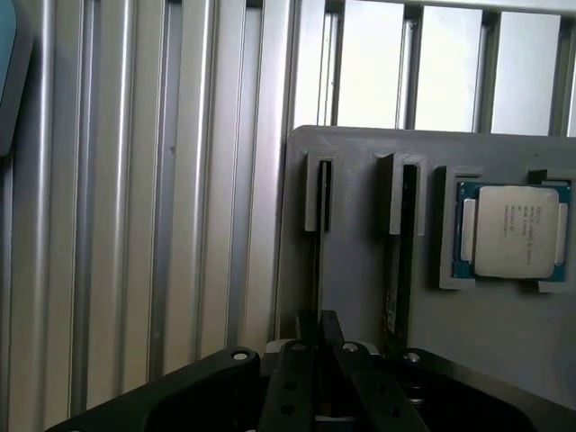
range to point 382,275: 175 mm
point 68,410 camera distance: 182 mm
estimated depth of point 261,351: 182 mm
depth of point 540,163: 173 mm
distance camera to point 185,51: 177 mm
camera range to point 341,151: 173 mm
point 82,390 observed depth: 184 mm
